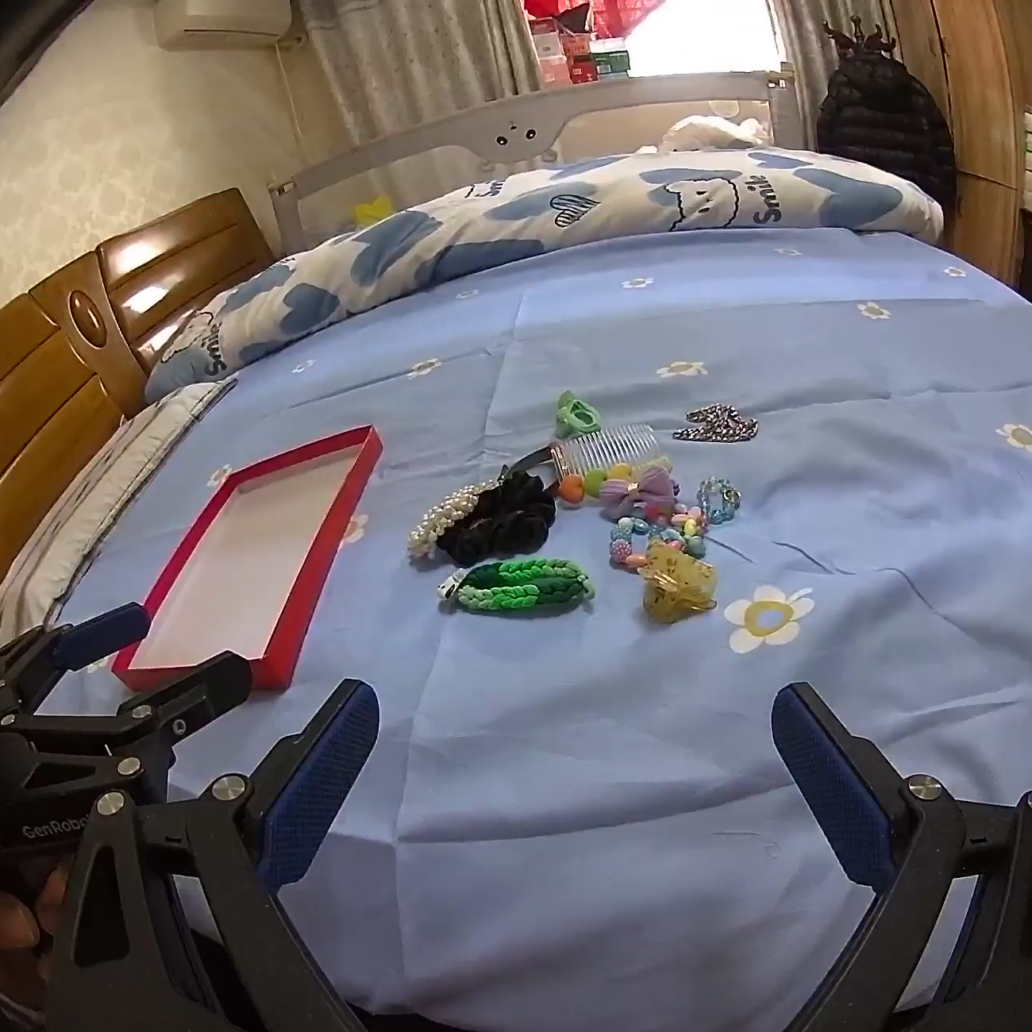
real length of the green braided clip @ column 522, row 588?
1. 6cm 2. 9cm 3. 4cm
2
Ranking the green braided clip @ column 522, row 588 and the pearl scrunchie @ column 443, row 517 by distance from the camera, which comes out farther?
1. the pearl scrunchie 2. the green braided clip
1
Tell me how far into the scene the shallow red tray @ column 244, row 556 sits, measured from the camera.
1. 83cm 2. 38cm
2
